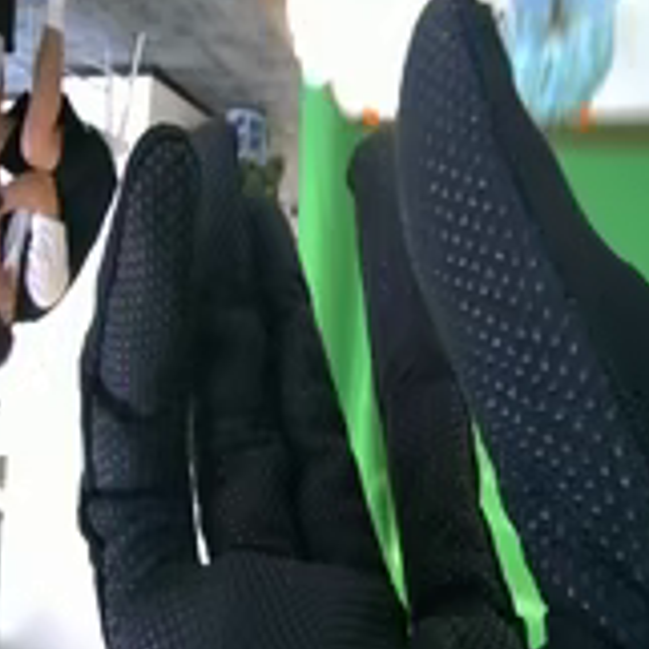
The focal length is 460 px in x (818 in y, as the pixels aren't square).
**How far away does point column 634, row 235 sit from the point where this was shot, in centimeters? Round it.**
102 centimeters.

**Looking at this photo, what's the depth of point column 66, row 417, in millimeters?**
3072 millimeters.

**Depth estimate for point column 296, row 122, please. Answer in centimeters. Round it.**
280 centimeters.

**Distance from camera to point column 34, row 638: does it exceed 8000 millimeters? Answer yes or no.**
No.

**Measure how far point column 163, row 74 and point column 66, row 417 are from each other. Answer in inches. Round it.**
59 inches.

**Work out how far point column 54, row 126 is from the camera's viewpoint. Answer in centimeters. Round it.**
205 centimeters.

